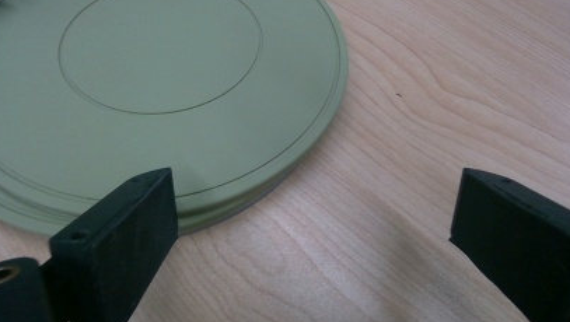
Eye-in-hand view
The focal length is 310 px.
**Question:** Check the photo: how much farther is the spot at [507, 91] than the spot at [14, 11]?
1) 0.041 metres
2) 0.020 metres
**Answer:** 2)

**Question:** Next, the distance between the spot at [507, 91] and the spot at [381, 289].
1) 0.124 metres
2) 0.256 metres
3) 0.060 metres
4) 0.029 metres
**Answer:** 1)

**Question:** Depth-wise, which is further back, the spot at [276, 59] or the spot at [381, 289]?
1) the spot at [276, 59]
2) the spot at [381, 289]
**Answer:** 1)

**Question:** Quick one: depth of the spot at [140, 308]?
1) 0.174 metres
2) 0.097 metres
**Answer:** 2)

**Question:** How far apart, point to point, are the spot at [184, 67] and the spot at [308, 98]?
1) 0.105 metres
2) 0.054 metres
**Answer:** 2)

